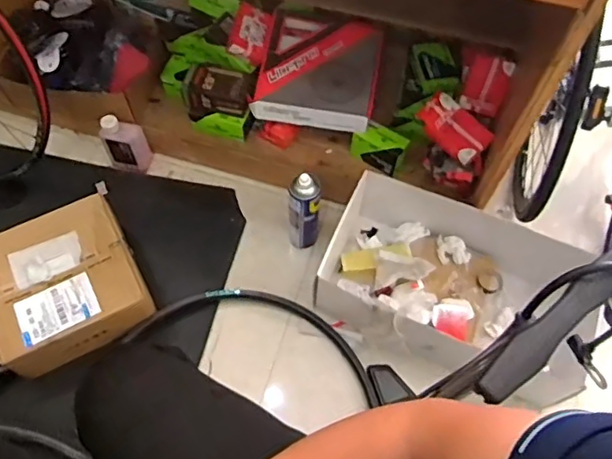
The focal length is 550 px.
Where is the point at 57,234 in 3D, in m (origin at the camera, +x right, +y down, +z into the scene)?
(-0.510, 0.009, 1.138)

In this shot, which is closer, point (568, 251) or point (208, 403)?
point (208, 403)

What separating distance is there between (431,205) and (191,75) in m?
0.612

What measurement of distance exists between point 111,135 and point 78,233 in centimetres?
26.7

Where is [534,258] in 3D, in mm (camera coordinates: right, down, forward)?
(490, 62, 1192)

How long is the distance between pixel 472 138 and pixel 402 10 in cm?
30.8

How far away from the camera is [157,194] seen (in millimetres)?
1354

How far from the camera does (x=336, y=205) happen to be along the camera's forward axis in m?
1.303

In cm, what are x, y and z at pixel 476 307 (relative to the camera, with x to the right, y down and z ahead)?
(35.1, 16.0, 114.8)

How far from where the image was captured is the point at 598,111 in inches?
49.46

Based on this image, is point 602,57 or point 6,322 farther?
point 602,57

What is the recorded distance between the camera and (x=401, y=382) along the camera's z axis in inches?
44.85

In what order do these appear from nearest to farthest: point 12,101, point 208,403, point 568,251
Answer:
point 208,403 → point 568,251 → point 12,101

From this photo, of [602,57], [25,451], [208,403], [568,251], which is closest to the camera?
[208,403]

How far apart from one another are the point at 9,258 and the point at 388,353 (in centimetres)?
78.9

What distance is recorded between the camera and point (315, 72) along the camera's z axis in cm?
119.4

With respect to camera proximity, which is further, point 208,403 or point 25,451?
point 25,451

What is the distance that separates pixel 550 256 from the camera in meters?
1.171

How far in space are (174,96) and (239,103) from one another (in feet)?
0.698

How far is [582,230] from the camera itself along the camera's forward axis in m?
1.454

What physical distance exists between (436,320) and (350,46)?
0.615 m

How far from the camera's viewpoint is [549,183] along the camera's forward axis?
1.061 m

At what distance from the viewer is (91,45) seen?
1310 millimetres
